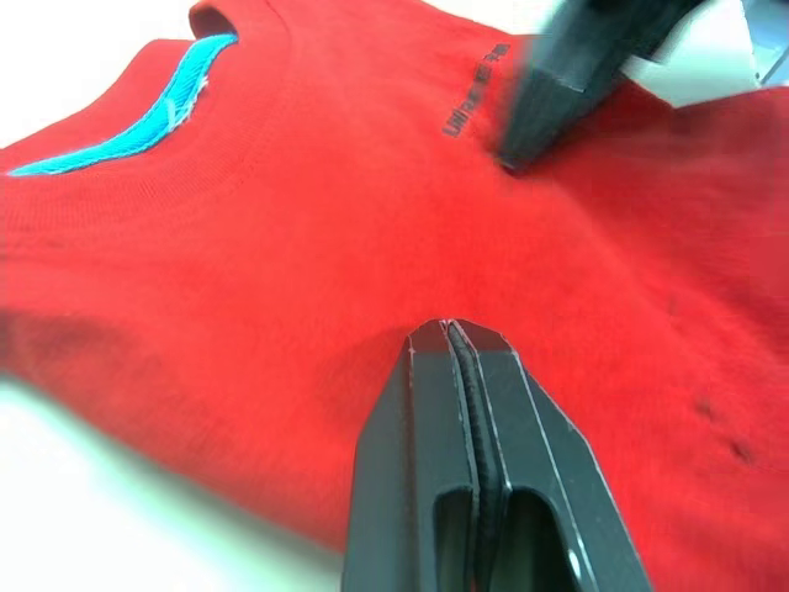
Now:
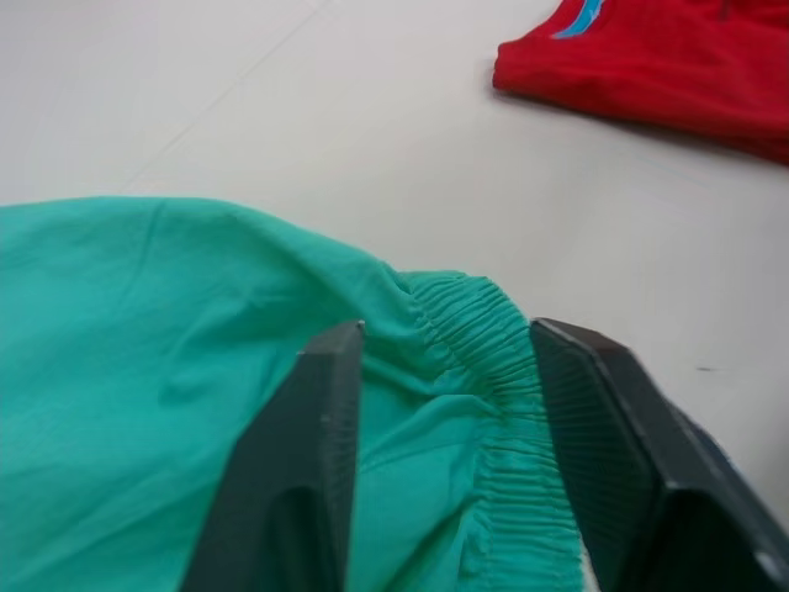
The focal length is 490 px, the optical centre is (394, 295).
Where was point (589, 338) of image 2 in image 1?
on the gripper
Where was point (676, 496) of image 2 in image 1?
on the gripper
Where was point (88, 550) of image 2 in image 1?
out of view
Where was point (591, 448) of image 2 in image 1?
on the gripper
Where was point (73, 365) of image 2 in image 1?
out of view
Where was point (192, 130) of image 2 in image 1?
out of view
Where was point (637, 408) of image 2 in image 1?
on the gripper
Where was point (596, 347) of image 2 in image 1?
on the gripper
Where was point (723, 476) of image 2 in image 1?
on the gripper
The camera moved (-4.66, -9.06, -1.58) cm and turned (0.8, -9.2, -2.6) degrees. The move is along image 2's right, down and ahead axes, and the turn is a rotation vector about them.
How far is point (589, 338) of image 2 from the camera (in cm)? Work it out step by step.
Same point in image 1: it moves with the camera, so can't triangulate
Depth by eye ≈ 8.0 cm
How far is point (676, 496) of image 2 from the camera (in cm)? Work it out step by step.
Same point in image 1: it moves with the camera, so can't triangulate
Depth by eye ≈ 5.6 cm
